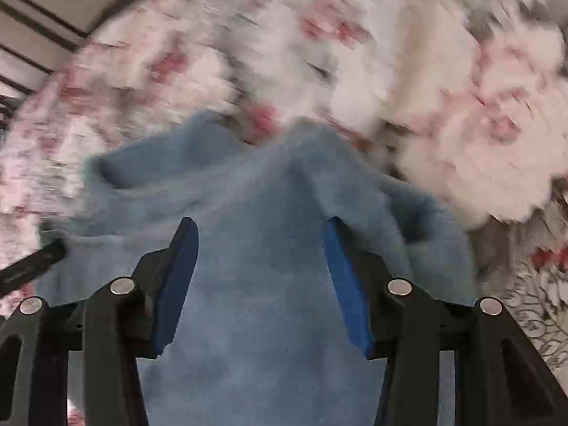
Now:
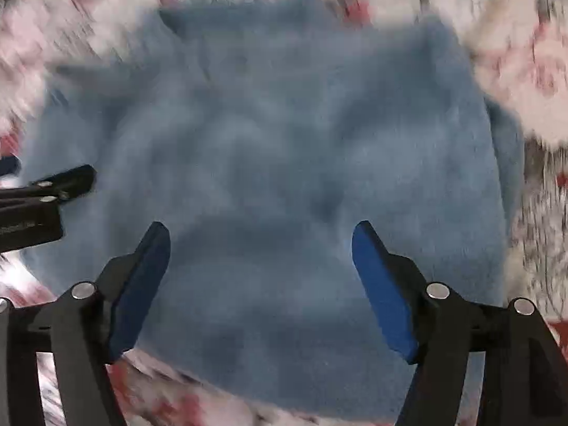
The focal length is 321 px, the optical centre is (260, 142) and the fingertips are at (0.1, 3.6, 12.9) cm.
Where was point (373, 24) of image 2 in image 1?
[278, 130]
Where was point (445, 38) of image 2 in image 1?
[317, 146]
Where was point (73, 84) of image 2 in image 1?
[54, 234]
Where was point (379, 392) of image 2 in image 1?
out of view
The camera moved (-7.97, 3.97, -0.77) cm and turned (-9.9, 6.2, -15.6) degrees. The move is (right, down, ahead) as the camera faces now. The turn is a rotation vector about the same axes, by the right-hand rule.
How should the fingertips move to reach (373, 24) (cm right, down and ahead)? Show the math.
In image 1: (278, 130)
Lens distortion: too large to triangulate
Depth by eye ≈ 20.0 cm
Right of the camera ≈ 7.7 cm
Down from the camera ≈ -8.2 cm
Offset = (right, down, depth) - fingertips = (7.7, -8.2, 20.0) - (0.1, 3.6, 12.9) = (7.6, -11.8, 7.1) cm
Would closing now pinch that exact spot? no
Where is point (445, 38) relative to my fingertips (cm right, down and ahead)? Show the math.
In image 1: (317, 146)
Lens distortion: too large to triangulate
Depth by eye ≈ 13.8 cm
Right of the camera ≈ 9.4 cm
Down from the camera ≈ -5.3 cm
Offset = (right, down, depth) - fingertips = (9.4, -5.3, 13.8) - (0.1, 3.6, 12.9) = (9.3, -8.9, 0.9) cm
Would closing now pinch that exact spot? no
